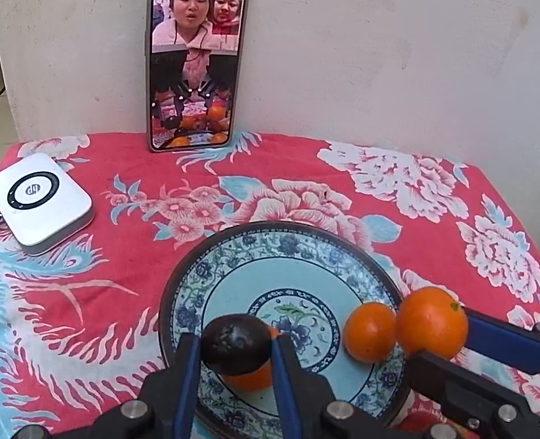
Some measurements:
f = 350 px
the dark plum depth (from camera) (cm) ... 11
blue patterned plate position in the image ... (236, 254)
